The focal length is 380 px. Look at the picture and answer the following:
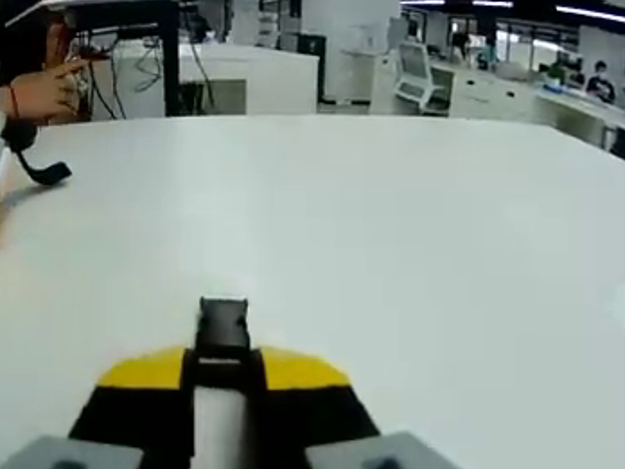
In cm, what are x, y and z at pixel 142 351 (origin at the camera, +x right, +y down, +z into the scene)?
(-5.8, 4.4, 12.2)

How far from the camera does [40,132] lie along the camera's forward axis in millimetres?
348

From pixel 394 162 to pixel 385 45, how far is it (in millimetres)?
3800

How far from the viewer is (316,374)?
10.1 centimetres

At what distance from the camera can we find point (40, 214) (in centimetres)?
19.1

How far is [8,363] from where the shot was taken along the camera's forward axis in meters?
0.098

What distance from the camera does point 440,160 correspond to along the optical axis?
36.4cm

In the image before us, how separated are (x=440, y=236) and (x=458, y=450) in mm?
143

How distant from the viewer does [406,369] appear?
0.434ft

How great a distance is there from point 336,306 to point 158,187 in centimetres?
15.6

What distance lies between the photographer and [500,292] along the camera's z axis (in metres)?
0.179

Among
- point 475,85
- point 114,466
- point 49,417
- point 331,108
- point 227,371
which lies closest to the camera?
point 114,466

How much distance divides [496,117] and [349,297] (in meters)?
2.551

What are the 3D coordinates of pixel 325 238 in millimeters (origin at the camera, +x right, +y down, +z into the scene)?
(7, 2, 210)

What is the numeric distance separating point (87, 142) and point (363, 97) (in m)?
4.247

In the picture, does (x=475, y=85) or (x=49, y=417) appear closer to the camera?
(x=49, y=417)

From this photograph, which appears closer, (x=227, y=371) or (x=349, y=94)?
(x=227, y=371)

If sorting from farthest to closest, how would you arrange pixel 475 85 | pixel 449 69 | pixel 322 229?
pixel 449 69 → pixel 475 85 → pixel 322 229

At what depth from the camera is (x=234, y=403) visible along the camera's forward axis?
0.112 m

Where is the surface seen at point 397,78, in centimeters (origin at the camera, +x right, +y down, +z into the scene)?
(81.0, -134.1, 312.2)

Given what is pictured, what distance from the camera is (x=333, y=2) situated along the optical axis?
3817 millimetres

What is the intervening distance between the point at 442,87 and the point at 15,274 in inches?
124.68

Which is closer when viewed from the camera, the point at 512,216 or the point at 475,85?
the point at 512,216
